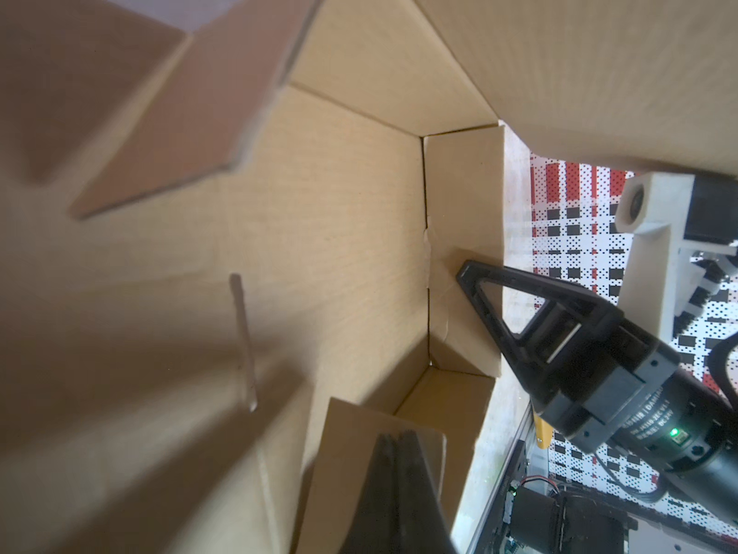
closer to camera: point (634, 46) or point (264, 202)?
Point (634, 46)
10 centimetres — is point (443, 298) closer than that to the camera? (yes/no)
No
What's the distance to point (631, 83) from the camera position? Round it. Say it as you would aloud.
Seven centimetres
Depth of point (603, 217) from the viewer? Round it. Say it as you would aloud.
Fifty-three centimetres
Range to point (650, 266)? Round it. Say it as you would aloud.
Sixteen centimetres
Say whether point (377, 178) is located less than 11 centimetres from the camera that shot this. (yes/no)
No
How far would I have to move to get from point (631, 83) to point (264, 202) in a straight line? Round it. Say it as you would aloud.
Eleven centimetres
